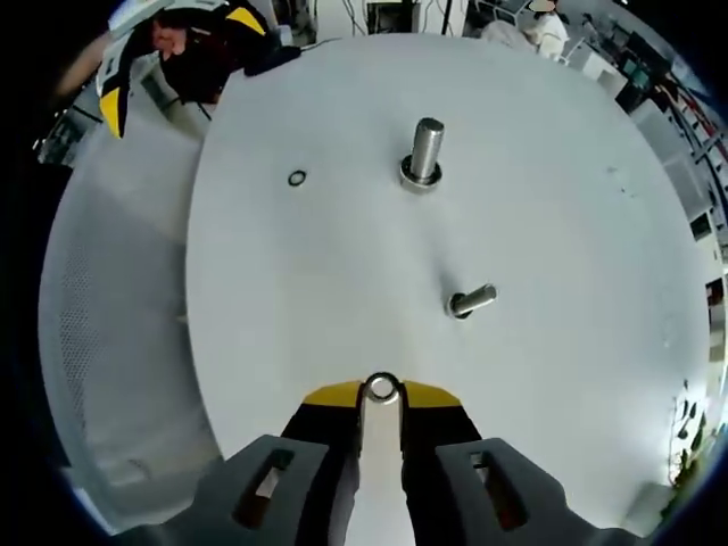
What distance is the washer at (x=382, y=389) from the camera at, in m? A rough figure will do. Around 0.13 m.
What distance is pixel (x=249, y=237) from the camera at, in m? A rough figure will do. Around 0.19 m.
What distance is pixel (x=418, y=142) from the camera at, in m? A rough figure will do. Around 0.14 m.
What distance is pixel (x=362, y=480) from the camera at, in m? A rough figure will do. Around 0.13 m.
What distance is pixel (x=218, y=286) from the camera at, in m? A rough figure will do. Around 0.18 m.
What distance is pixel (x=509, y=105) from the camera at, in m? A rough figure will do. Around 0.23 m.
